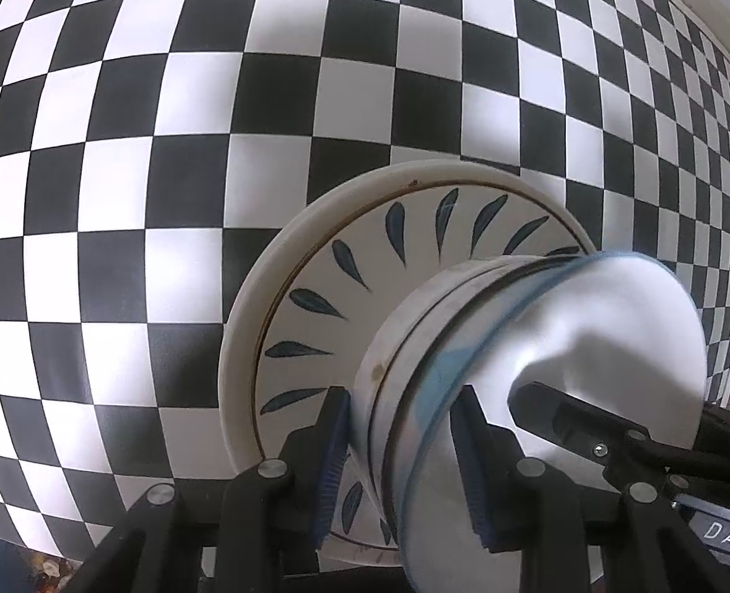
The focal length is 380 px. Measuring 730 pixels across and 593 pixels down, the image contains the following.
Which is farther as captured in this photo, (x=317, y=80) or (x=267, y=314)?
(x=317, y=80)

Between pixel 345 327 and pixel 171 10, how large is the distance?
184mm

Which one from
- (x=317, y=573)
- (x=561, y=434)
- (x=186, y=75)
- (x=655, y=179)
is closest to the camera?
(x=561, y=434)

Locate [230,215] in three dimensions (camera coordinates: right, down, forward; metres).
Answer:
(-0.061, -0.036, 0.160)

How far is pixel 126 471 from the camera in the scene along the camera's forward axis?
6.31 inches

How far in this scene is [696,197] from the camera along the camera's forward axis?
246mm

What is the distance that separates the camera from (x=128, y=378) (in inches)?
6.17

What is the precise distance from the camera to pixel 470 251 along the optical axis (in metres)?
0.163

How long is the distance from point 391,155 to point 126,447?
0.202 meters

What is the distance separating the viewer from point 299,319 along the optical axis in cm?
14.3

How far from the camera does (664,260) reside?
0.787ft

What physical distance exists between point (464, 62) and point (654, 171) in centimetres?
18.4

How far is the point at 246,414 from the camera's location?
13.8cm

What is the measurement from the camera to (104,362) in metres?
0.153

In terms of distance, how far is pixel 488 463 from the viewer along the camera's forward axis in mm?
75

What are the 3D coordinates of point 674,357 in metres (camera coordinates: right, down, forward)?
(0.110, 0.022, 0.102)

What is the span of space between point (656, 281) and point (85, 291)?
23.0 cm

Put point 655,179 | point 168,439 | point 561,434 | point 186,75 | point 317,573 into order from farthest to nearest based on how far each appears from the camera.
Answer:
point 655,179
point 317,573
point 168,439
point 186,75
point 561,434

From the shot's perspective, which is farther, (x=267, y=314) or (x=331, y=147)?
(x=331, y=147)

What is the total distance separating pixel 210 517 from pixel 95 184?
156mm

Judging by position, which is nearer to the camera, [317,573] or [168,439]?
[168,439]

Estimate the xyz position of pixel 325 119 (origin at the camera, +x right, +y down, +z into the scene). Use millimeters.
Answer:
(-20, -82, 164)

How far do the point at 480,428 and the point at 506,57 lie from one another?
20.5 cm
